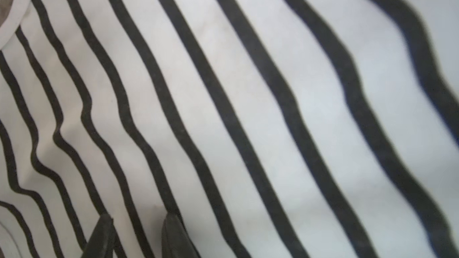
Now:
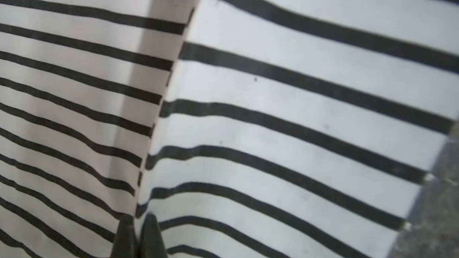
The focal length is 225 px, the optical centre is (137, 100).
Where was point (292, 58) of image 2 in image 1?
out of view
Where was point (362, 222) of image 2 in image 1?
out of view
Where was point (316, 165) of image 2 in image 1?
out of view
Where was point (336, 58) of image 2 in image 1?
out of view
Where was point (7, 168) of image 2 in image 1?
out of view
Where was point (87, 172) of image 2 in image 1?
out of view
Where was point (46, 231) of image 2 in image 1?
out of view
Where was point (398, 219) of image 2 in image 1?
out of view
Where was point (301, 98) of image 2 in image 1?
out of view
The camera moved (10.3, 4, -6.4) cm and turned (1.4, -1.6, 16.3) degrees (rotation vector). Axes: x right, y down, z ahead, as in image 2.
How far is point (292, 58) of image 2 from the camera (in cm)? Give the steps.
In image 1: out of view, so can't triangulate
Estimated depth ≈ 7.9 cm
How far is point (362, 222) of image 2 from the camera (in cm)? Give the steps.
In image 1: out of view, so can't triangulate
Estimated depth ≈ 8.8 cm
